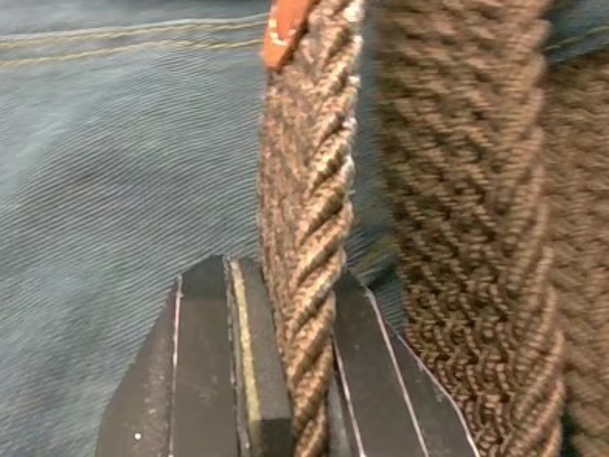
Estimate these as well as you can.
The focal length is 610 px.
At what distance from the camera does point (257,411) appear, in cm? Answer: ~6.1 centimeters
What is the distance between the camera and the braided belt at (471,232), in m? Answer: ~0.088 meters
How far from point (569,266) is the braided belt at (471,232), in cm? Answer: ~1.6 centimeters
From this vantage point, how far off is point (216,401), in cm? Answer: ~6.1 centimeters
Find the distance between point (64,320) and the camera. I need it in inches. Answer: ~4.5 inches
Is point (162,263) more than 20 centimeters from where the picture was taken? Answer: no
